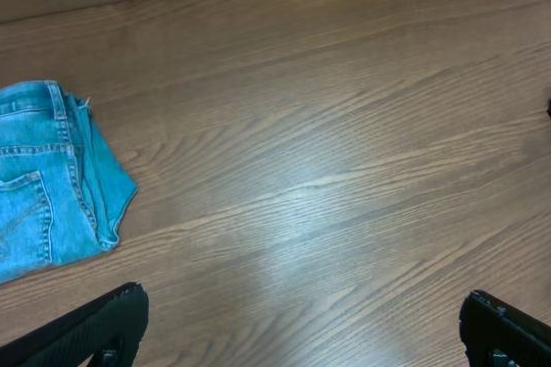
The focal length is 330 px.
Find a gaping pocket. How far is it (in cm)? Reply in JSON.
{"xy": [15, 217], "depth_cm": 40.5}
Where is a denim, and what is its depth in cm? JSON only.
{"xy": [56, 188], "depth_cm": 40.5}
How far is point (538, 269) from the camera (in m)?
0.511
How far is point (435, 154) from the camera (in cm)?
53.5
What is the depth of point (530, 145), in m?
0.560
